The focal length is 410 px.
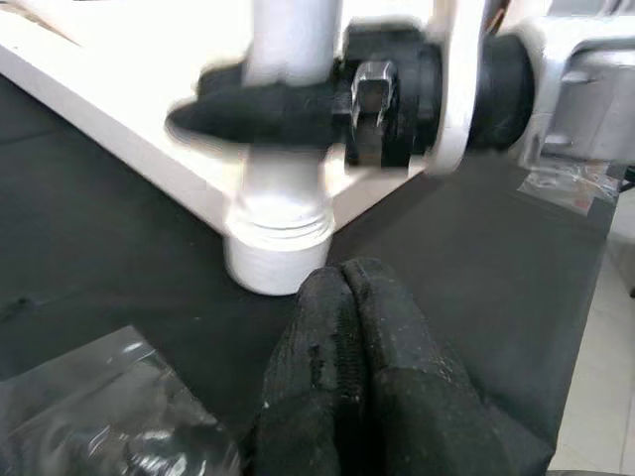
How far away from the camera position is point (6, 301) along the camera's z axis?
0.192m

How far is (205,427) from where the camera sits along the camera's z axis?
0.523ft

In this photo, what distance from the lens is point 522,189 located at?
0.373 metres

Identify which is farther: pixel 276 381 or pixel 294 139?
pixel 294 139

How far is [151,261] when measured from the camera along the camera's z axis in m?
0.225

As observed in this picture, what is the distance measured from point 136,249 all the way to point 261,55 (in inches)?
5.48

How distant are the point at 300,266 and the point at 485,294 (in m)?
0.124

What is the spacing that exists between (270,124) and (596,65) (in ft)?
0.382

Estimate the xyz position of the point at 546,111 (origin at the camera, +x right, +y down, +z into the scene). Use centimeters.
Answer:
(8.4, -4.6, 15.0)

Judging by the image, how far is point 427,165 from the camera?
16.2 centimetres

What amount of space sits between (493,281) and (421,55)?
0.172 m

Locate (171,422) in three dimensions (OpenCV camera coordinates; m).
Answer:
(-0.060, 0.075, 0.158)

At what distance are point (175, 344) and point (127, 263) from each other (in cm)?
6.3

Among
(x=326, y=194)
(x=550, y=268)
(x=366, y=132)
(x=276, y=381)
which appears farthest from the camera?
(x=550, y=268)

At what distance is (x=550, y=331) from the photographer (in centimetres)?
23.2

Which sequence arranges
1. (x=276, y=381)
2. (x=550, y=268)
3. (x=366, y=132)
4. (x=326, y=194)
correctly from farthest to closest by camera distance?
1. (x=550, y=268)
2. (x=326, y=194)
3. (x=366, y=132)
4. (x=276, y=381)

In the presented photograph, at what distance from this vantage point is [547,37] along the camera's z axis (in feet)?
0.468

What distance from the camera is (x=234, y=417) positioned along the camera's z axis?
165 millimetres

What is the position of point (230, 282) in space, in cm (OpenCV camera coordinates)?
(-5.0, 2.6, 22.2)

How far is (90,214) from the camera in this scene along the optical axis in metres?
0.249

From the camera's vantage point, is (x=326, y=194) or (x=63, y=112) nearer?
(x=326, y=194)

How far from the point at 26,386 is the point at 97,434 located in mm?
40

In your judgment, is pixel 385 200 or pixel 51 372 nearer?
pixel 51 372
